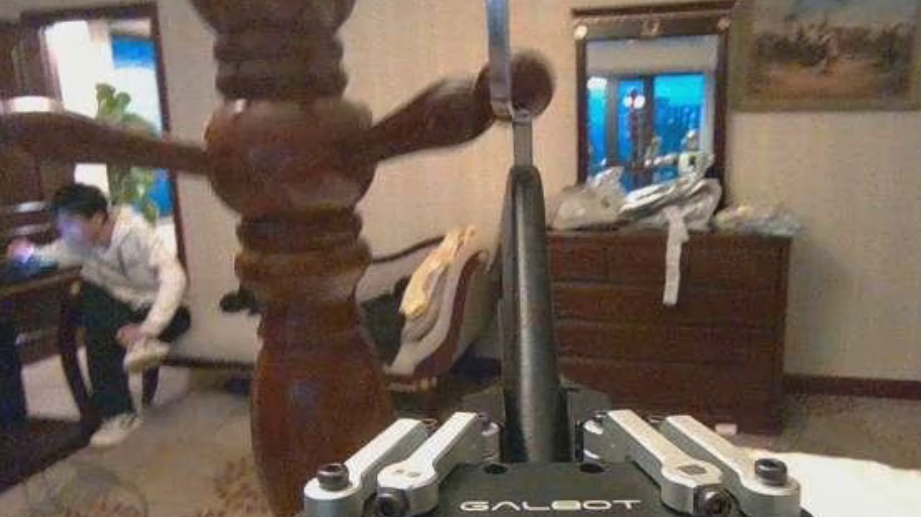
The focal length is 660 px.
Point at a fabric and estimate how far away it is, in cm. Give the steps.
Pixel: (138, 271)
Endpoints: (103, 286), (147, 224)
Apparent span = √((147 - 103)² + (286 - 224)²) = 76 px
Actual span ≈ 34.7 cm
Distance from the camera = focal length · actual span / apparent span = 660 · 34.7 / 76 = 301.3 cm
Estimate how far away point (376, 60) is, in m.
3.53
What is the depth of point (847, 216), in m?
3.15
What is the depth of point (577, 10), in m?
3.18
